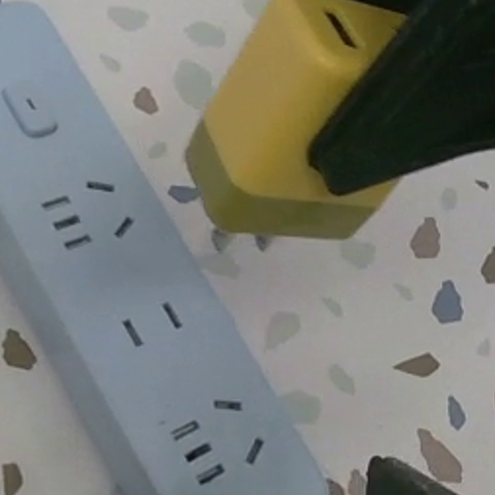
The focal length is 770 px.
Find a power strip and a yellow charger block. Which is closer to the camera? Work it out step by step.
Power strip: pixel (218, 474), depth ≈ 19.2 cm
Yellow charger block: pixel (314, 44), depth ≈ 13.3 cm
Depths: 13.3 < 19.2
Closer: yellow charger block
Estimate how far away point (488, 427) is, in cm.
26.1
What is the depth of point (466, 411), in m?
0.261
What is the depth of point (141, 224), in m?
0.211
